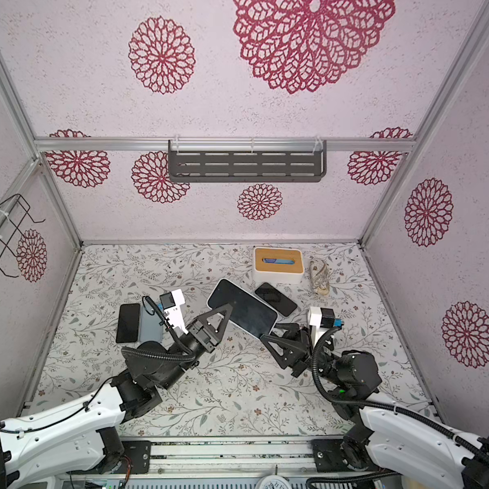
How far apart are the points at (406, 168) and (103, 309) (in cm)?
111.6
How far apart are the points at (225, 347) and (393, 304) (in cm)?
65.7
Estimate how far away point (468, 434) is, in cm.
47.0
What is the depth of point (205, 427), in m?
0.806
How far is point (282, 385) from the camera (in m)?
0.876
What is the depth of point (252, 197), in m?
1.131
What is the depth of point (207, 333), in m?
0.583
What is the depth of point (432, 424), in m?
0.505
